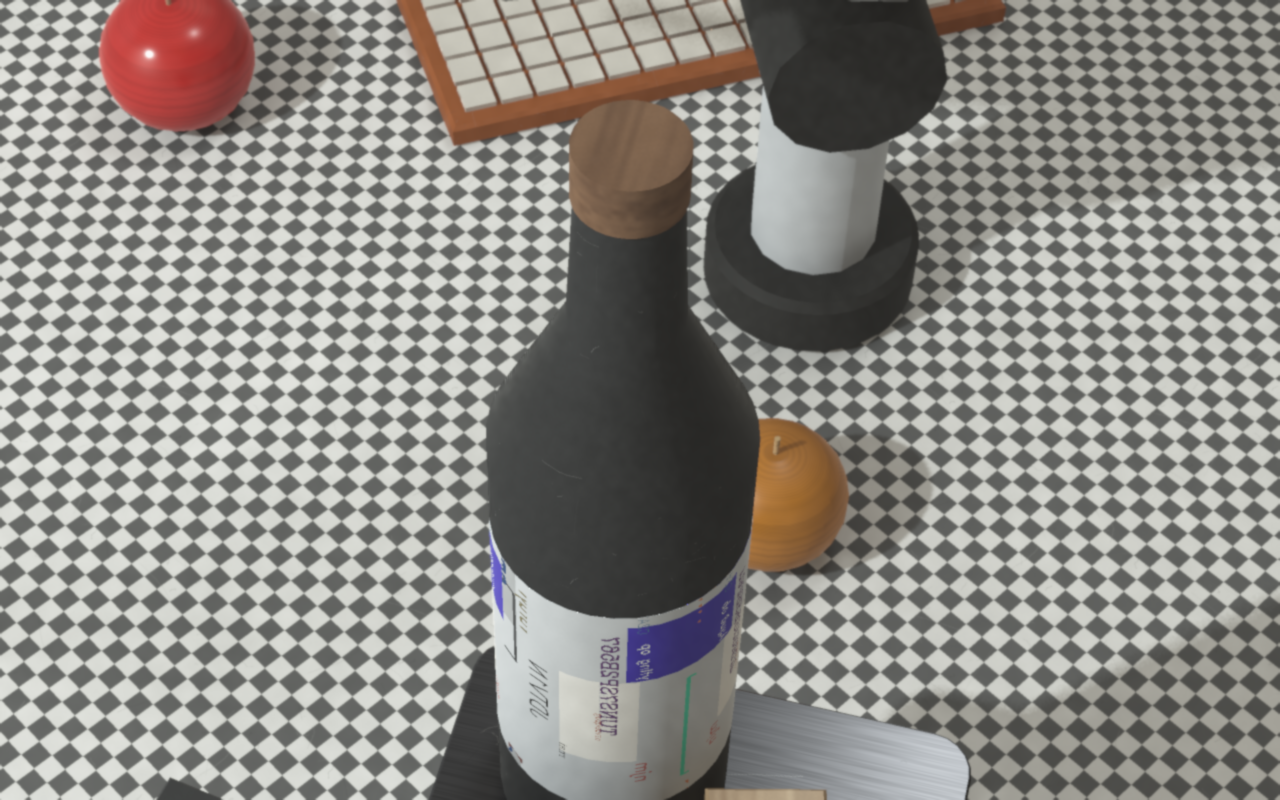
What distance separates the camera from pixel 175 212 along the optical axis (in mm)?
1224

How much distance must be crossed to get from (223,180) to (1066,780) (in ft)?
1.67

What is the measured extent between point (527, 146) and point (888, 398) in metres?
0.23

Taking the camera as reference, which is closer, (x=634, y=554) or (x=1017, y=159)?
(x=634, y=554)

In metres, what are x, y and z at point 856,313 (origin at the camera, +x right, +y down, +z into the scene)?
(0.100, -0.040, 1.158)

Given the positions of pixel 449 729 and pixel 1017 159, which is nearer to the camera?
pixel 449 729

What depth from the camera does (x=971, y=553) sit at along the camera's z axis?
1.11 metres

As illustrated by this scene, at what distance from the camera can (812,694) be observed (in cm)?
106.5

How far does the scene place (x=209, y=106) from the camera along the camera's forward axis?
1222 millimetres

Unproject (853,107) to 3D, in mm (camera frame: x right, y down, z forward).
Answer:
(91, -124, 1058)

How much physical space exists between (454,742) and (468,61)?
0.52 meters

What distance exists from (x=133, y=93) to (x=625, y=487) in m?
0.63

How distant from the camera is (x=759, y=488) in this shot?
1.06m

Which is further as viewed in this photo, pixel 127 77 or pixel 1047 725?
pixel 127 77

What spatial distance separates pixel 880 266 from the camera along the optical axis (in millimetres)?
1166

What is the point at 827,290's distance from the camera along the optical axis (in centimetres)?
115.7

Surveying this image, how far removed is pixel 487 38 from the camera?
1.28m
